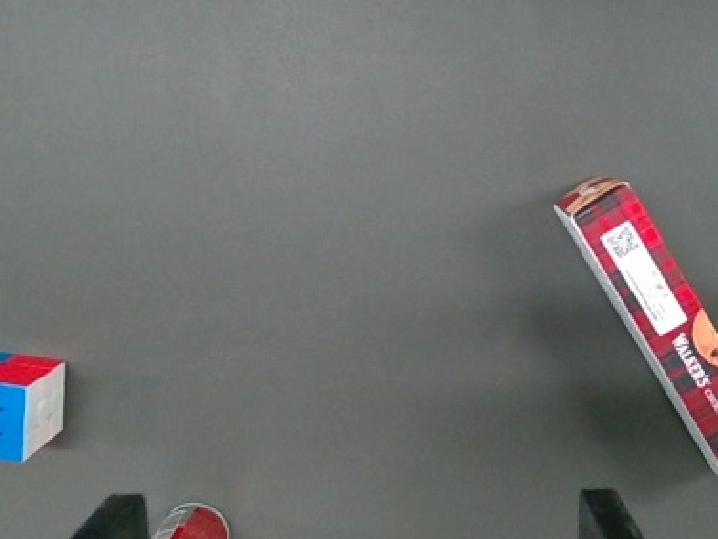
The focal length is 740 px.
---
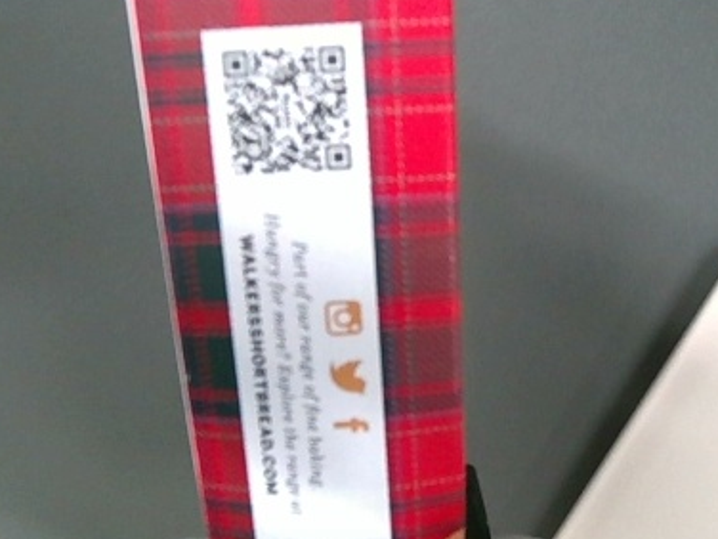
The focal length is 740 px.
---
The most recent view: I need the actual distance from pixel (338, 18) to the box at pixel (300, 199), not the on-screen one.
~0.02 metres
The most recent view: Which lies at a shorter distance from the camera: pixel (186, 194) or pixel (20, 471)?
Pretty sure it's pixel (186, 194).
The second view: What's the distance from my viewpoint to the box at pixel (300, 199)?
Roughly 0.09 metres from the viewpoint.
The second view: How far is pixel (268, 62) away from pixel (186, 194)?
Close to 0.02 metres.
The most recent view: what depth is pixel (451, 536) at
The depth is 0.10 metres.
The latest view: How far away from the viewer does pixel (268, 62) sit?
Close to 0.09 metres.
